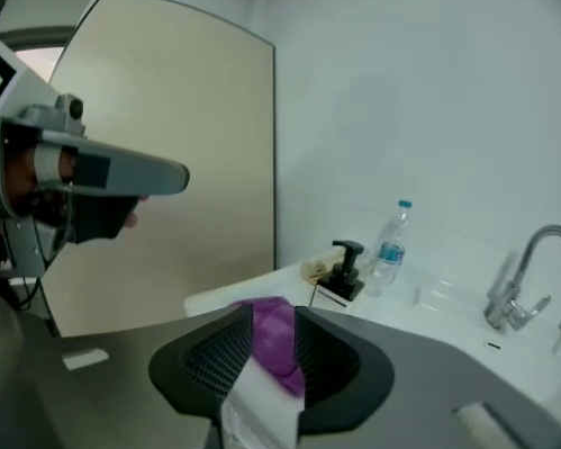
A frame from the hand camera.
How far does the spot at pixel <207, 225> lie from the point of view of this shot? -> 59.2 cm
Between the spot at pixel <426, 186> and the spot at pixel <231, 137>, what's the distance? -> 68.2 cm
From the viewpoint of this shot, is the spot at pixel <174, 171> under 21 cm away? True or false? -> true
